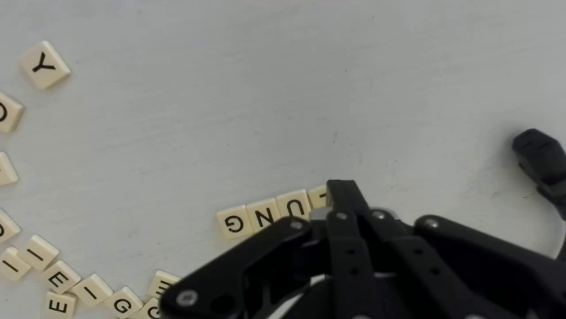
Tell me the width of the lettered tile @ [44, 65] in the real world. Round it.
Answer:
It's about 2 cm across.
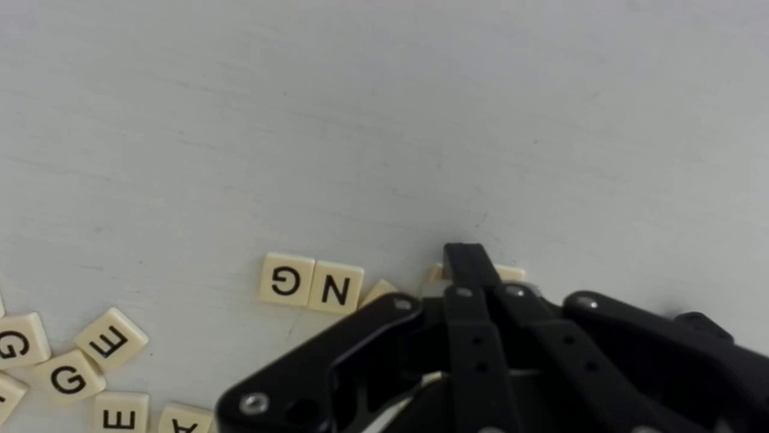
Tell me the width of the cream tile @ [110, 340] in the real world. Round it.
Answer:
It's about 2 cm across.
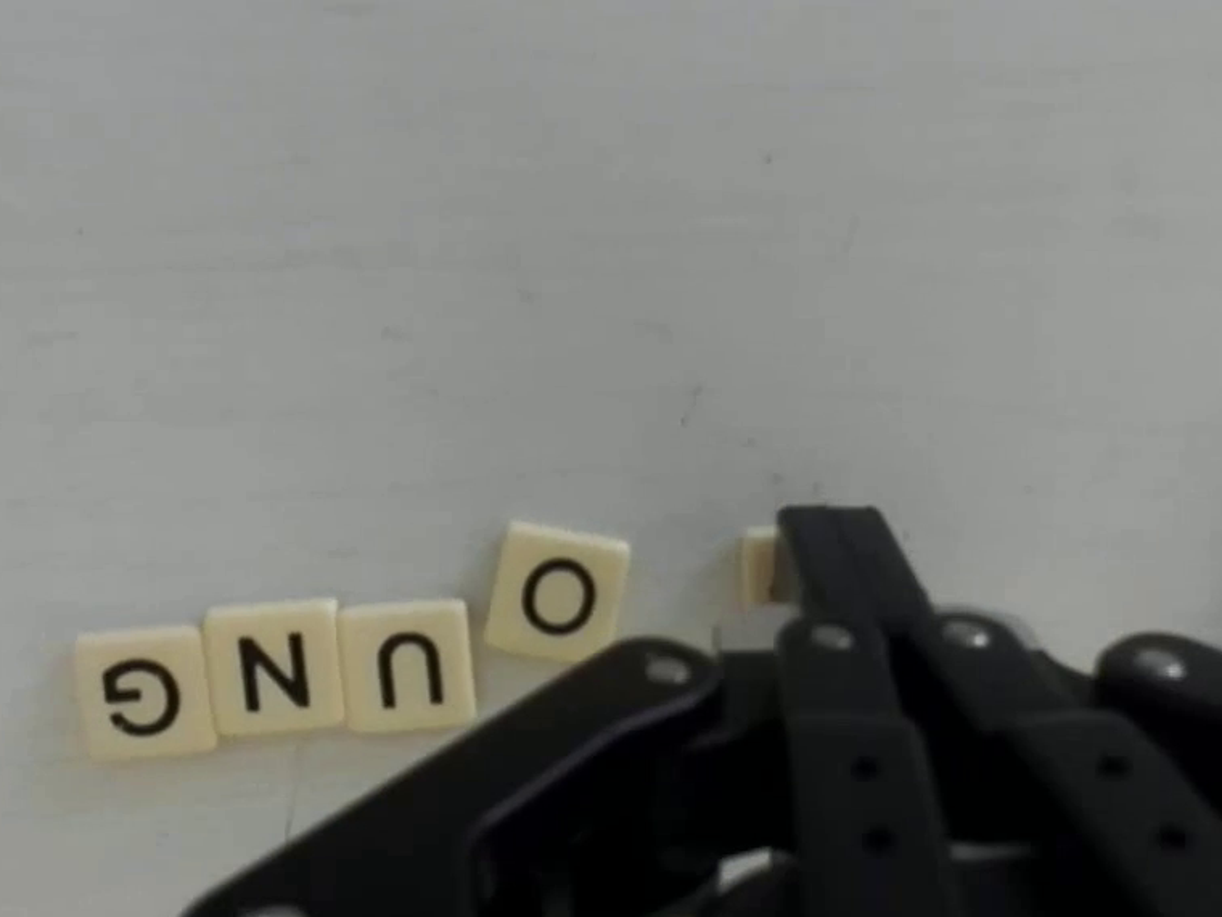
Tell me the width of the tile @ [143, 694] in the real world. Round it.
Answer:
It's about 2 cm across.
